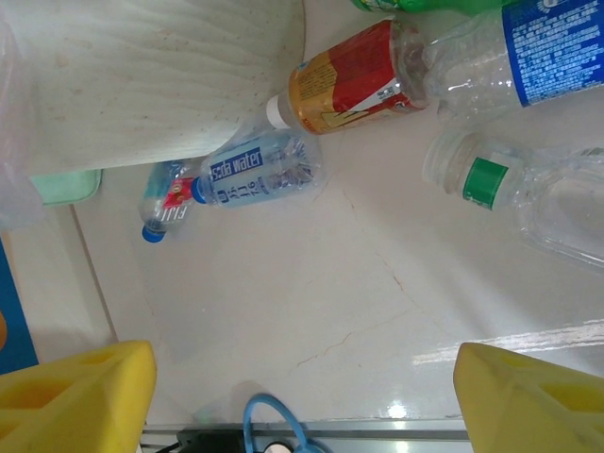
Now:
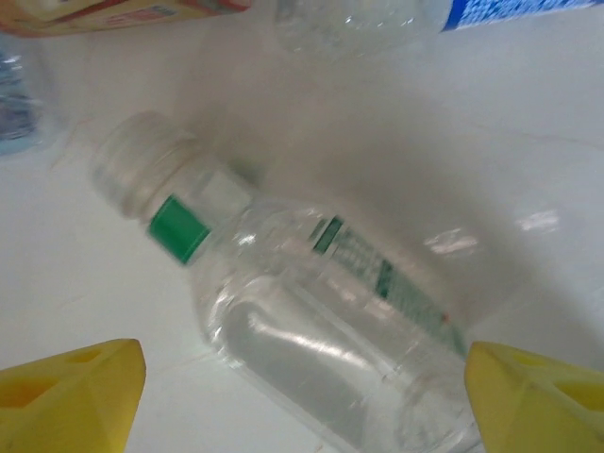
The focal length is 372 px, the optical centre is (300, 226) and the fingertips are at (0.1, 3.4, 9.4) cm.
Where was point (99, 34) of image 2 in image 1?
[348, 129]
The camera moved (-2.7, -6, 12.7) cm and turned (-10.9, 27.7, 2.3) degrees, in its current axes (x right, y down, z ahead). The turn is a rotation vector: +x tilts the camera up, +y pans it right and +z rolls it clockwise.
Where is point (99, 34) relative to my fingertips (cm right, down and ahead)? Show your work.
Same point in image 1: (348, 129)
Lens distortion: small
With the camera's turn undone = (348, 129) rotated by (10.9, -27.7, -2.3) degrees = (152, 40)
Shift in x = 152 - 99 = 53 px
Pixels from centre = 152 - 300 = -148 px
Depth = (focal length * move right - pixels from centre * move ahead) / shift = (372 * (-2.7) - (-148) * 12.7) / 53 = (-1004.4 - (-1879.6)) / 53 = 875.2 / 53 = 16.5 cm
Right of the camera ~ -9.0 cm
Down from the camera ~ -8.6 cm
Offset = (right, down, depth) - fingertips = (-9.0, -8.6, 16.5) - (0.1, 3.4, 9.4) = (-9.1, -12.0, 7.1) cm
Between the fingers? no
